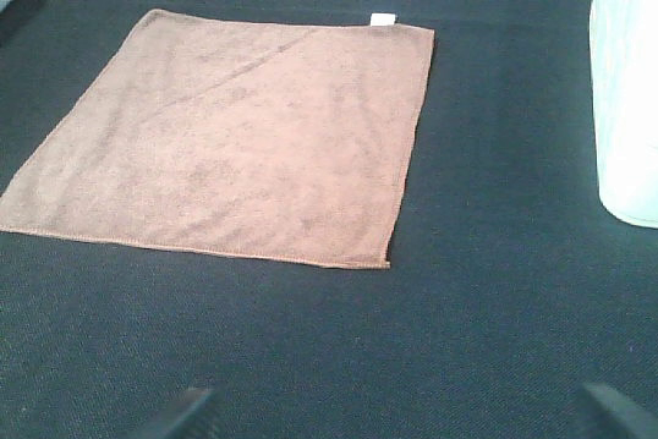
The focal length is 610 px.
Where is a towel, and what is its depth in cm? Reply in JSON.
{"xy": [232, 140], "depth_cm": 53.9}
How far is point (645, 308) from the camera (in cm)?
41.6
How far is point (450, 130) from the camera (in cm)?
53.8
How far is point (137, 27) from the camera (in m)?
0.654
